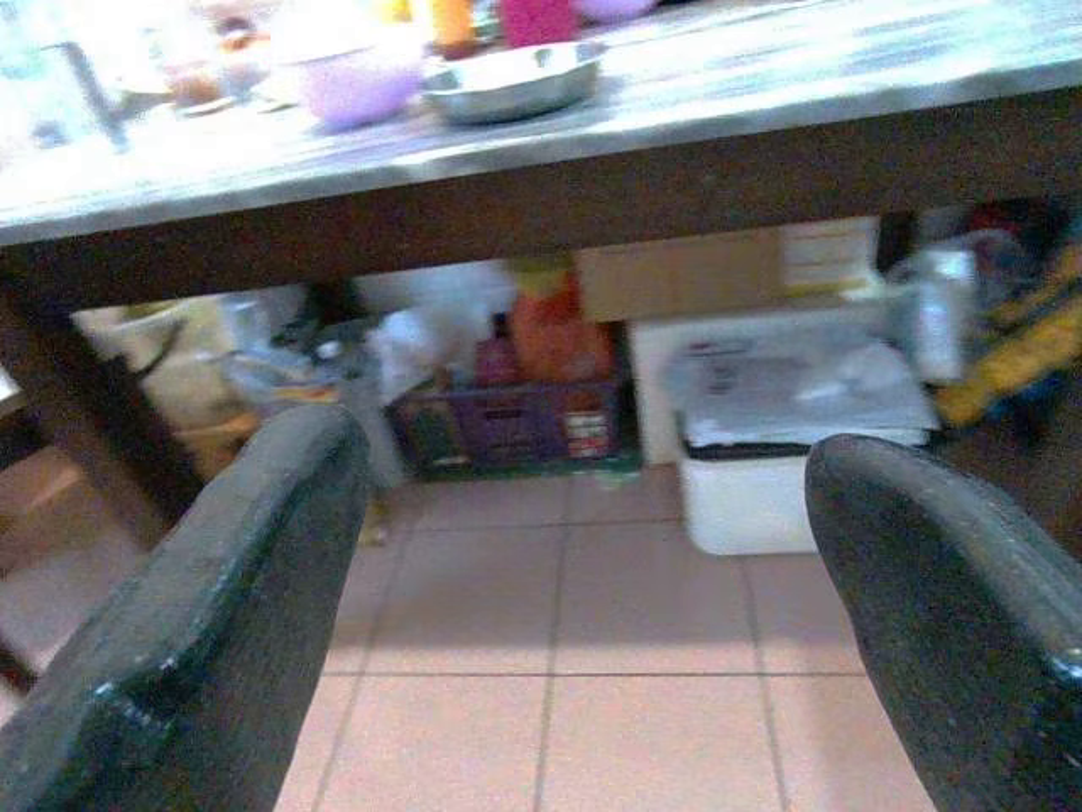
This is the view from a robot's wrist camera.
The lilac bowl near (362, 85) measures 6 centimeters across.
Based on the photo, the length of the lilac bowl near (362, 85) is estimated at 11 centimeters.
Seen from the camera, the lilac bowl near (362, 85) lies at a depth of 56 centimeters.
